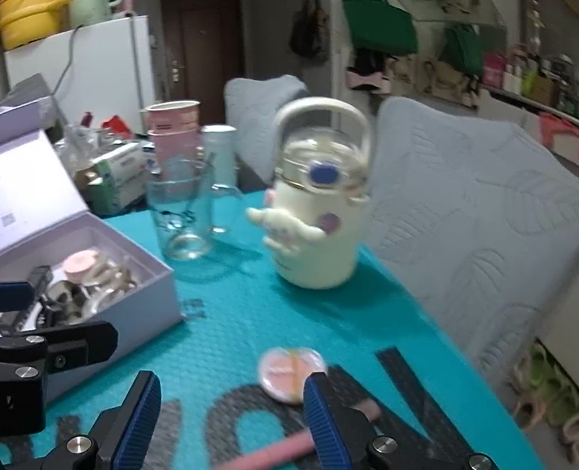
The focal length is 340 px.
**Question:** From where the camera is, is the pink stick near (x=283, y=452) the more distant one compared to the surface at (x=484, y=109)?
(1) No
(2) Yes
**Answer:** (1) No

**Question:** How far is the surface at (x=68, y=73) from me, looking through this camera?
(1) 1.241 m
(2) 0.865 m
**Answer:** (2) 0.865 m

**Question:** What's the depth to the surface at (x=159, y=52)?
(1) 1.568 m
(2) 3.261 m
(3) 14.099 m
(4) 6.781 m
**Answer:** (2) 3.261 m

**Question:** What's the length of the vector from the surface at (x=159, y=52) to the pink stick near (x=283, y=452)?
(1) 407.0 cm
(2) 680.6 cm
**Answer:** (1) 407.0 cm

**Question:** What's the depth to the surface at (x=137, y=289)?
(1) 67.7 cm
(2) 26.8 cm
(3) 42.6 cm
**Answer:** (2) 26.8 cm

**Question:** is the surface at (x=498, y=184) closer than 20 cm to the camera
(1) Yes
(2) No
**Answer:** (2) No

